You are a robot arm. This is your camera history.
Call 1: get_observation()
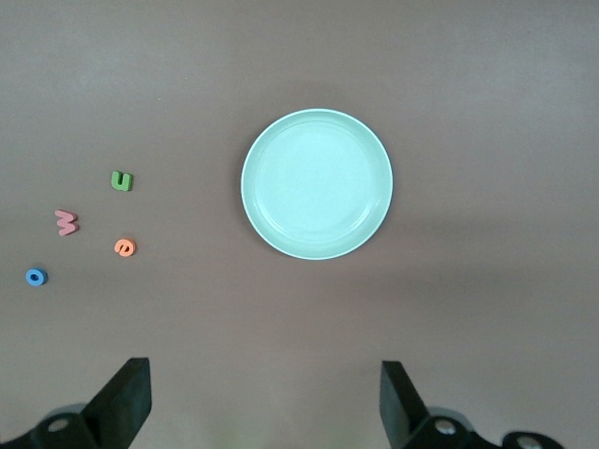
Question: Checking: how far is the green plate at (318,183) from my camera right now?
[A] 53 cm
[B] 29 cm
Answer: A

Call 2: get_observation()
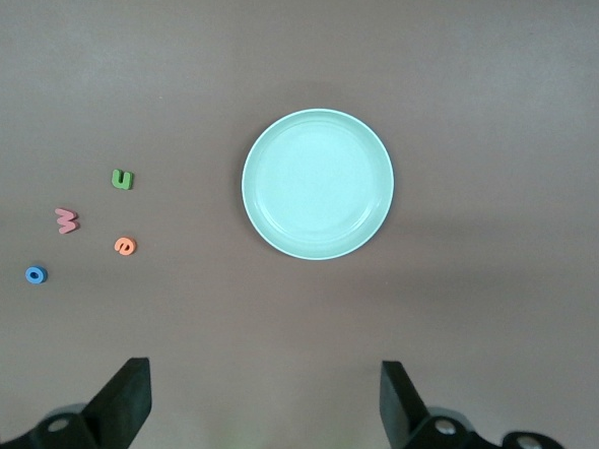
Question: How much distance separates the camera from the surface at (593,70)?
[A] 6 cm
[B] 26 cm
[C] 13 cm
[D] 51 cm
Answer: D

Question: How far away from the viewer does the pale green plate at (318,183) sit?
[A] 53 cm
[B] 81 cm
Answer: A

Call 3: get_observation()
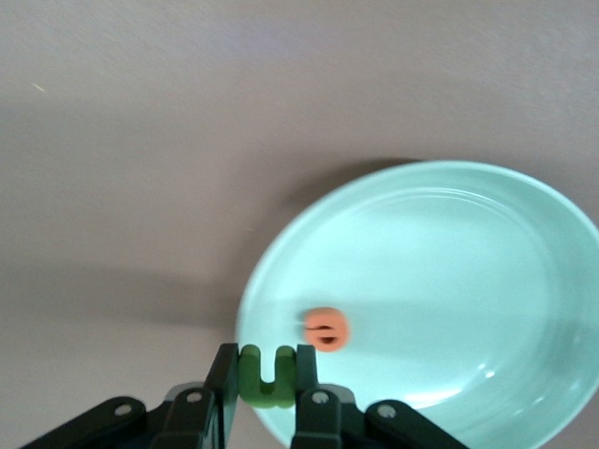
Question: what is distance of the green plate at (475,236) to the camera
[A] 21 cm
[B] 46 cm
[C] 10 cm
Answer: A

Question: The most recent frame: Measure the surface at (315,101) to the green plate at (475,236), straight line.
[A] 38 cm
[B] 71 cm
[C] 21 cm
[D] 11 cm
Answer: D

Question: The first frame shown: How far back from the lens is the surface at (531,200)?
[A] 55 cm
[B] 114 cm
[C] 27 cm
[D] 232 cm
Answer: A

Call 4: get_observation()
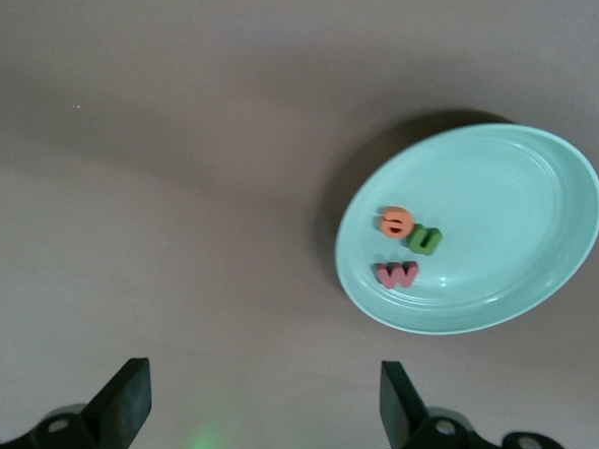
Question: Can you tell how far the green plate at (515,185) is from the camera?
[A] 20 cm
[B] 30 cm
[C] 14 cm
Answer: B

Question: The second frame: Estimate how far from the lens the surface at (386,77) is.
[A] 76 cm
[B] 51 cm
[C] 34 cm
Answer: B

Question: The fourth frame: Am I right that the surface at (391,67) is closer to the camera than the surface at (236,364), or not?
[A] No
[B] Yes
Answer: B

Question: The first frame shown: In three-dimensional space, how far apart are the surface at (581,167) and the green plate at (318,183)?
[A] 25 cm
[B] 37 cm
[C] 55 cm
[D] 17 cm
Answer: B

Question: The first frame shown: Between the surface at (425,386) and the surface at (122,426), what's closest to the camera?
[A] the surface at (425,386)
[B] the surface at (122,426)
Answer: B

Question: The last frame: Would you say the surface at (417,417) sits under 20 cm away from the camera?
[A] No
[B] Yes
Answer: B

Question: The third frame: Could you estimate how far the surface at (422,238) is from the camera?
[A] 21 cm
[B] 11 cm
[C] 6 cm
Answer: A

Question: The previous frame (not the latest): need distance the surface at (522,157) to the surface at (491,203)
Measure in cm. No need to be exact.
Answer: 3 cm

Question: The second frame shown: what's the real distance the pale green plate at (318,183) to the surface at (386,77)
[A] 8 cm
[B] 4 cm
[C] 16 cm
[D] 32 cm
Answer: C

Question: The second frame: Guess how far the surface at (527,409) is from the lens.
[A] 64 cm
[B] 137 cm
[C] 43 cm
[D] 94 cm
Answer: A

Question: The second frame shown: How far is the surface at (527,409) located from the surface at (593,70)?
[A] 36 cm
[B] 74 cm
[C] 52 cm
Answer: C

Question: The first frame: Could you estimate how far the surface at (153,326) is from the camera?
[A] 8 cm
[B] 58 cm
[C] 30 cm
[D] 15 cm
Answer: B

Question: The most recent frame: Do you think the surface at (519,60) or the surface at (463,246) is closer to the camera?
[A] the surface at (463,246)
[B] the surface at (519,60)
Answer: B

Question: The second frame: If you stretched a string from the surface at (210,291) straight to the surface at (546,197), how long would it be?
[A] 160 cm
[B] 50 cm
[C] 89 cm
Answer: B

